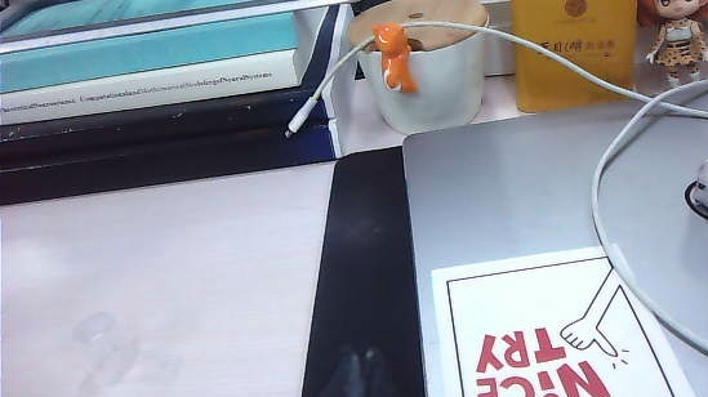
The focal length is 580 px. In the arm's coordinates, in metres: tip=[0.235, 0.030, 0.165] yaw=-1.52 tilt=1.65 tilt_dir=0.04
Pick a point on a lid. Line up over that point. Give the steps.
Lid: pixel (107, 344)
Spot straight below the gripper: below the image
Gap right in the image ≈ -0.181 m
Gap up in the image ≈ 0.153 m
Image right, in the arm's axes = (cos(yaw), sin(yaw)) = (cos(-1.52), sin(-1.52)) = (0.051, -0.999)
Image up, in the arm's axes = (-sin(yaw), cos(yaw)) = (0.999, 0.051)
Move = gap right · image right + gap up · image up = -0.181 · (0.051, -0.999) + 0.153 · (0.999, 0.051) = (0.144, 0.189) m
New position = tip + move = (0.235, 0.030) + (0.144, 0.189) = (0.379, 0.219) m
Length of the move = √(0.144² + 0.189²) = 0.238 m
Lined up to begin with (within 0.02 m)? 0.238 ≥ 0.02, so no
